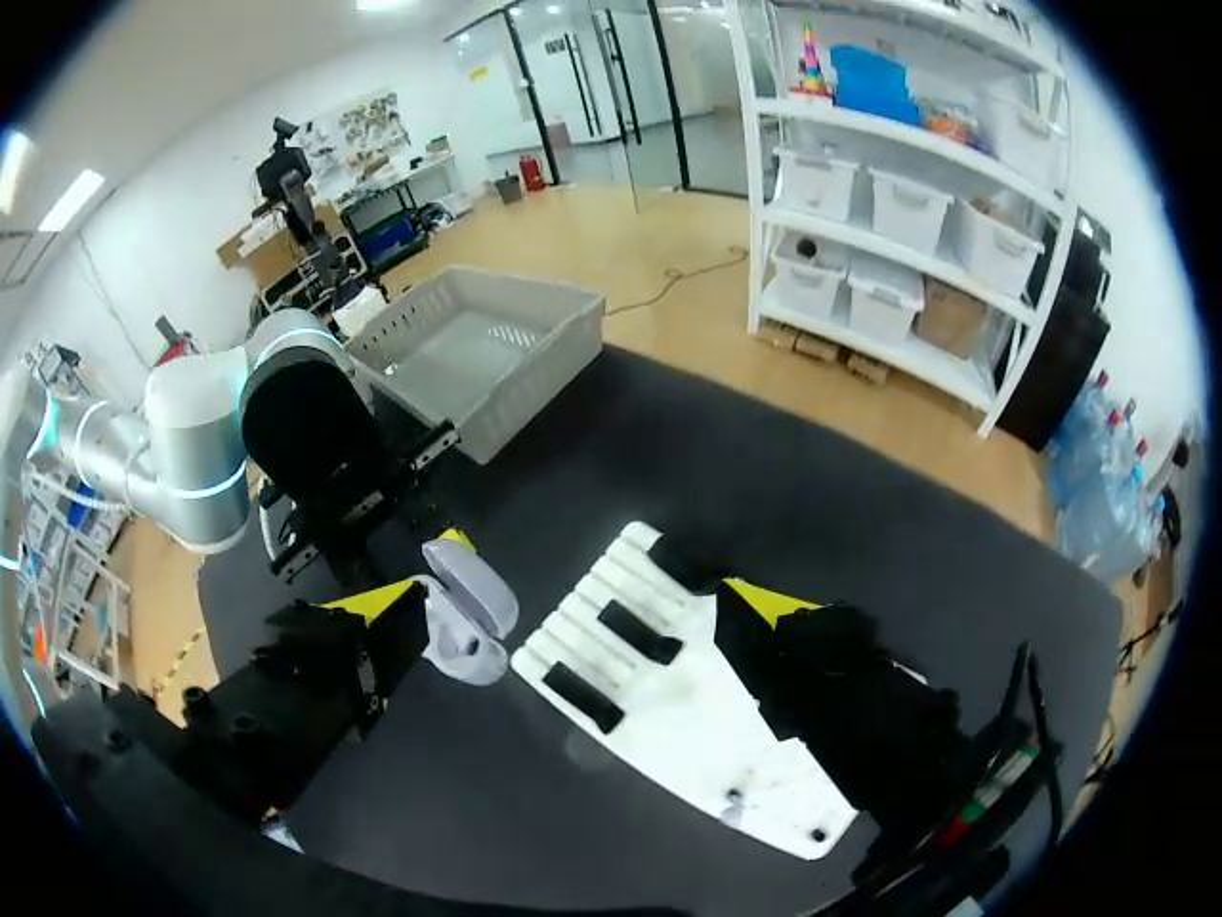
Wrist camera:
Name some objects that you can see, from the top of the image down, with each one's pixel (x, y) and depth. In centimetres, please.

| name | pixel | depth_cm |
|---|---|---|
| red fire extinguisher | [529, 167] | 345.0 |
| white storage bin | [821, 184] | 95.7 |
| white storage bin | [810, 285] | 127.1 |
| white storage bin | [886, 297] | 105.3 |
| cardboard box | [779, 335] | 152.9 |
| cardboard box | [812, 346] | 144.1 |
| gray plastic crate | [482, 352] | 55.6 |

